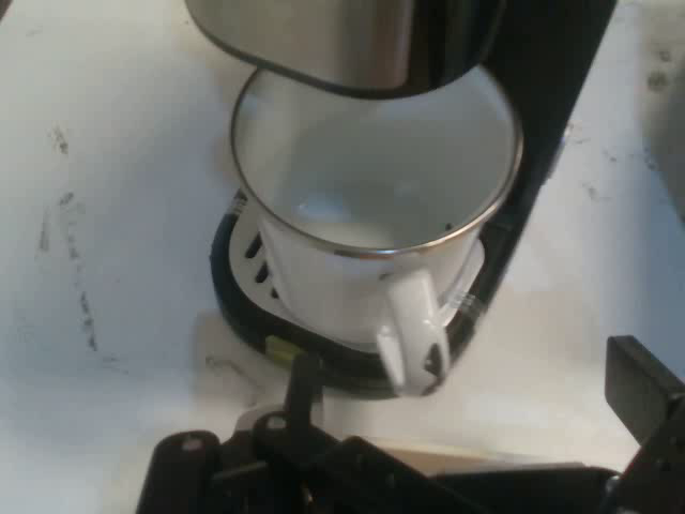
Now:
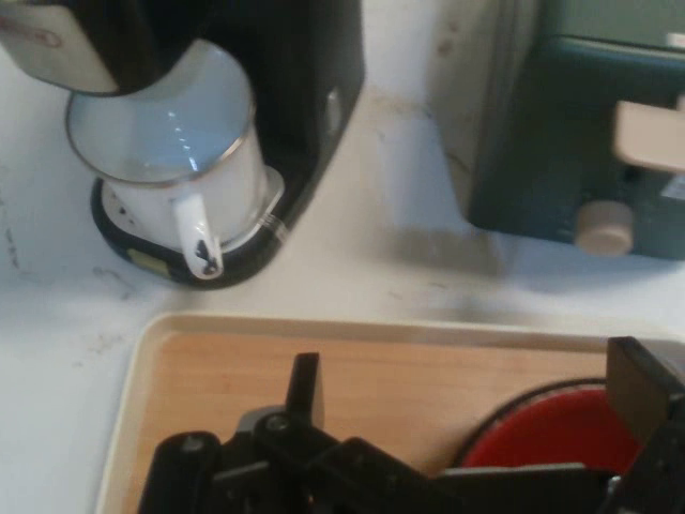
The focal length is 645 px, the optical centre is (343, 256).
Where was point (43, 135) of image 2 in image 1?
[133, 165]
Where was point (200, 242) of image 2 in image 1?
[433, 347]
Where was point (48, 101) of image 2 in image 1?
[141, 120]
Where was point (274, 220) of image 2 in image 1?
[474, 302]
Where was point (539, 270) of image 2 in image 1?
out of view
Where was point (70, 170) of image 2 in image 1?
[170, 215]
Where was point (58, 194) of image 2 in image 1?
[154, 246]
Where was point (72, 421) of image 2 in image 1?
out of view
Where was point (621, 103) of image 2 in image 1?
out of view
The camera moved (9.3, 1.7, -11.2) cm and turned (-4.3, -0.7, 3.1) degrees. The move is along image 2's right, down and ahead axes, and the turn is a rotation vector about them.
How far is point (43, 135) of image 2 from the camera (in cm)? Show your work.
Same point in image 1: (133, 165)
Lens distortion: small
Without the rotation = (133, 165) rotated by (4.3, 0.7, -3.1) degrees = (133, 127)
Parallax in x = 133 − 43 = 90 px
Pixels from centre = 133 − 343 = -210 px
Depth = (focal length × move right − pixels from centre × move ahead) / parallax = (645 × 9.3 − (-210) × (-11.2)) / 90 = (5998.5 − 2352) / 90 = 3646.5 / 90 = 40.5 cm
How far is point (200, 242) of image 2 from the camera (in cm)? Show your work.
Same point in image 1: (433, 347)
Lens distortion: small
Without the rotation = (433, 347) rotated by (4.3, 0.7, -3.1) degrees = (444, 293)
Parallax in x = 444 − 200 = 244 px
Pixels from centre = 444 − 343 = 101 px
Depth = (focal length × move right − pixels from centre × move ahead) / parallax = (645 × 9.3 − 101 × (-11.2)) / 244 = (5998.5 − (-1131.2)) / 244 = 7129.7 / 244 = 29.2 cm
